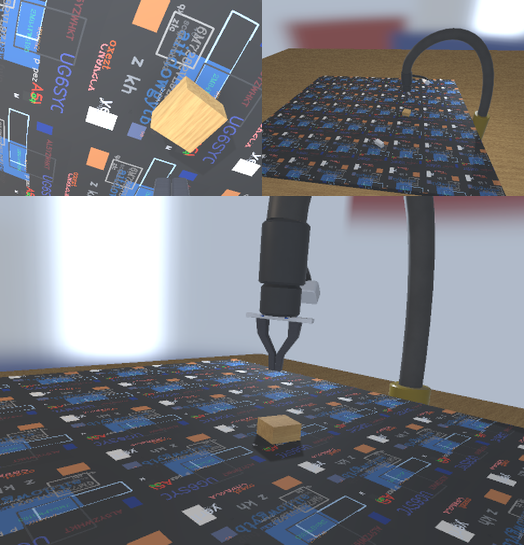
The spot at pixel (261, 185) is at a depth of 10 in.
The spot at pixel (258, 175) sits 10 in from the camera.
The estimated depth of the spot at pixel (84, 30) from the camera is 8 in.
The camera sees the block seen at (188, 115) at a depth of 8 in.
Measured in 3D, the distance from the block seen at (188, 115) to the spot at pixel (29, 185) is 9 in.
